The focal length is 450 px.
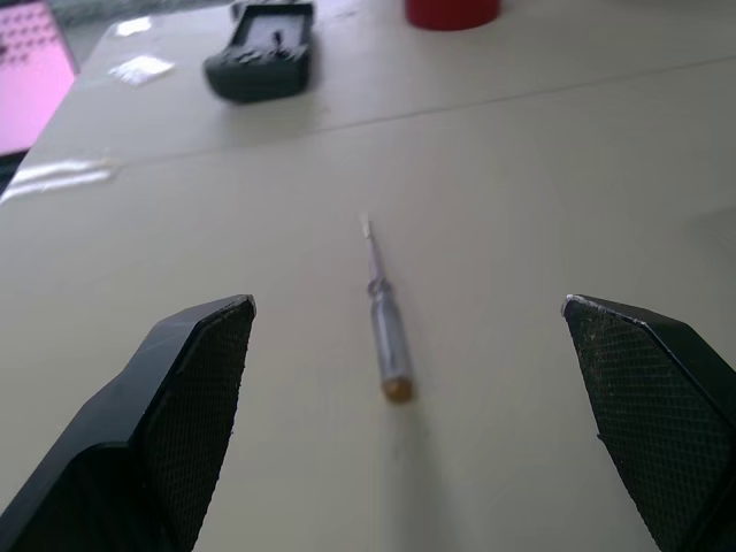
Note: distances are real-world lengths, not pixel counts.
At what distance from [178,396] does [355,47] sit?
0.502 m

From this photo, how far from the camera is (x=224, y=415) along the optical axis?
81 mm

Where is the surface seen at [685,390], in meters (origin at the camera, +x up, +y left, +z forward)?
(-0.017, -0.045, 0.064)

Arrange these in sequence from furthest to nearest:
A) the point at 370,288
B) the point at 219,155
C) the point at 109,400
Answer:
the point at 219,155, the point at 370,288, the point at 109,400

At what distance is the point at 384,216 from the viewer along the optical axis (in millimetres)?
281

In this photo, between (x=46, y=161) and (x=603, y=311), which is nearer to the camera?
(x=603, y=311)

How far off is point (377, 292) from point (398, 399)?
59mm

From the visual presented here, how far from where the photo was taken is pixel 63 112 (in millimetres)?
455

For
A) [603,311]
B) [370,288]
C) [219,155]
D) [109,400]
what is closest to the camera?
[109,400]

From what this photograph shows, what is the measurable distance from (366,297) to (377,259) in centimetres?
2.7

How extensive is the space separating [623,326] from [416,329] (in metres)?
0.143

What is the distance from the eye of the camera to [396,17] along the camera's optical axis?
0.545m

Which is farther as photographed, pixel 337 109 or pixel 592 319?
pixel 337 109

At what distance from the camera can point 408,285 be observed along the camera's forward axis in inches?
9.38

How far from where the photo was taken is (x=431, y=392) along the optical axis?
19.6 centimetres

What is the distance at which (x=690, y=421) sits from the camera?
0.063 metres

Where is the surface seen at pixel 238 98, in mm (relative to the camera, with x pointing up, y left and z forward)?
(165, 122, 421)

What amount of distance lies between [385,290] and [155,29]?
0.603 metres

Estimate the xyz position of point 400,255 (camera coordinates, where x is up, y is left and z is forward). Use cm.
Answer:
(1.0, -1.8, 25.4)

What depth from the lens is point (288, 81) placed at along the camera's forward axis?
0.412m

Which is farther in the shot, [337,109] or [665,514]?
[337,109]

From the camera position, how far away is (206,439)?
7.3 cm

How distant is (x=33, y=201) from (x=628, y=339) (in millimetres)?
407
